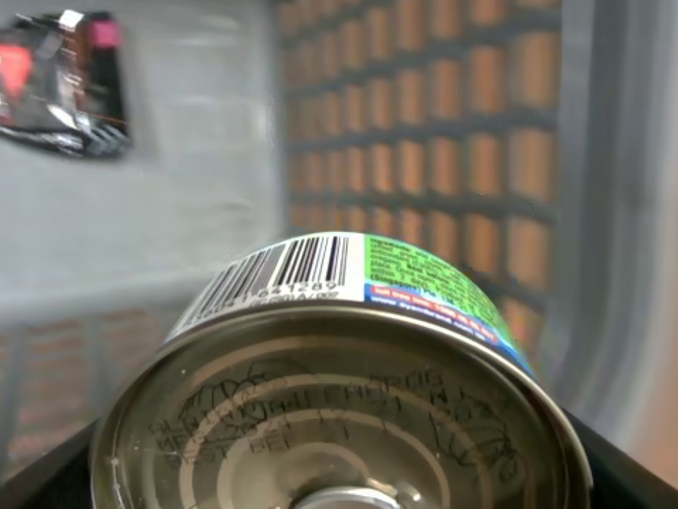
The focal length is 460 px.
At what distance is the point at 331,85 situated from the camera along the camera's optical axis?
0.902 feet

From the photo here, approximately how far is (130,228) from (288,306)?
27.0cm

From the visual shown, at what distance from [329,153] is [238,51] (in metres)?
0.105

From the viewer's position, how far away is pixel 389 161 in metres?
0.241

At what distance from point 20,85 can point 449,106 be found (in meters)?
0.233

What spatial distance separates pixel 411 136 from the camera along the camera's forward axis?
221 millimetres

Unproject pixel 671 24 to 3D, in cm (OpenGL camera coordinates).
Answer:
(9.8, 6.7, -13.4)

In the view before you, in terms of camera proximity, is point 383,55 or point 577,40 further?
point 383,55

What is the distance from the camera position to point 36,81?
255mm

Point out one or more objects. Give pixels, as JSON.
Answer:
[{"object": "tin", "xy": [336, 410]}, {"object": "barcode", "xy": [283, 276]}, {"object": "green label", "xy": [428, 283]}]

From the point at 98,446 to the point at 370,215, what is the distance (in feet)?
0.678

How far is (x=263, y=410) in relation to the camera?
7.0 cm

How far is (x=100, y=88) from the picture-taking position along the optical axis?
10.85 inches

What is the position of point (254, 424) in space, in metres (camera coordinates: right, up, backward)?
(-0.013, -0.027, -0.071)

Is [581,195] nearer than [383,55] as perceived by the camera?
Yes

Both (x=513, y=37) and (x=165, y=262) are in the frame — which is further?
(x=165, y=262)

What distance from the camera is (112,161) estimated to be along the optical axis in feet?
0.945

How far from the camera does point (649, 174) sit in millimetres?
143
